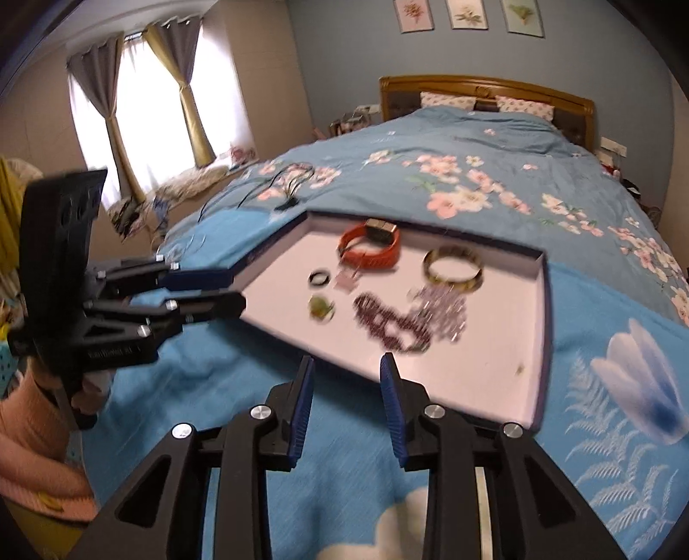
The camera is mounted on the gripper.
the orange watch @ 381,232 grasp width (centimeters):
7
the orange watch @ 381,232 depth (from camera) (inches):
11
